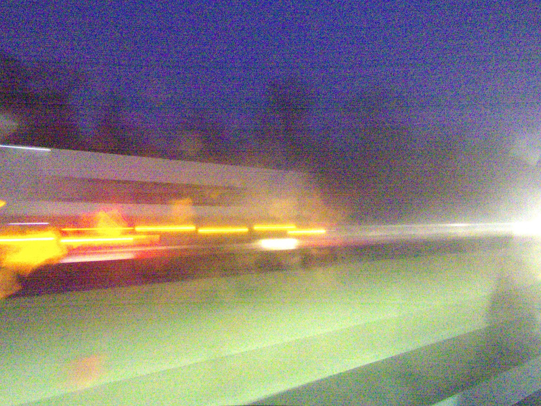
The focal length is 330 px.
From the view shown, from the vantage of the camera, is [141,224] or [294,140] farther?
[294,140]

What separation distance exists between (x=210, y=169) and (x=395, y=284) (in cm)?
1292

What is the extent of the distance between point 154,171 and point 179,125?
2.19 m

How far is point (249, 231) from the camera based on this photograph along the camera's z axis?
1669 cm

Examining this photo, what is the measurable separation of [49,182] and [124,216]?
2919 millimetres

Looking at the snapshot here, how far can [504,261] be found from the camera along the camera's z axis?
5.19m

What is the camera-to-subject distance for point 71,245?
41.4 ft

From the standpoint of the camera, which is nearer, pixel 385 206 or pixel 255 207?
pixel 255 207

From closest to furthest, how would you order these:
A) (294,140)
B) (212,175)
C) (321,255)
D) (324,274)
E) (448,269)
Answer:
1. (324,274)
2. (448,269)
3. (321,255)
4. (212,175)
5. (294,140)

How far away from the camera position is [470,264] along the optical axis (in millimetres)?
4743

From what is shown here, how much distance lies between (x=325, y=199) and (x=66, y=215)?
1302 cm

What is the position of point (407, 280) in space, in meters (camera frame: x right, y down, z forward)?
(1.61, 0.88, 3.96)

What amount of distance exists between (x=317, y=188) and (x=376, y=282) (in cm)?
1569

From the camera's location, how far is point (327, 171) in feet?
64.0

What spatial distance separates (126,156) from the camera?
13782mm

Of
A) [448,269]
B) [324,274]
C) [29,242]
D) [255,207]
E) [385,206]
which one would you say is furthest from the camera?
[385,206]

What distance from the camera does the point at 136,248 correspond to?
45.6 feet

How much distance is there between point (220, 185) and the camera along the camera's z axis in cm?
1603

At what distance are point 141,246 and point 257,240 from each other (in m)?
5.75

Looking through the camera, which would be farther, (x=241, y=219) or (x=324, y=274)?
(x=241, y=219)

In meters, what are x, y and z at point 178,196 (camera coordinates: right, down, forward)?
(-4.16, -0.28, 14.90)

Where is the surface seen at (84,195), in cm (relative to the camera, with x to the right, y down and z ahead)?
(-731, -31, 1290)

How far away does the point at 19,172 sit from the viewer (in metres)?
11.9
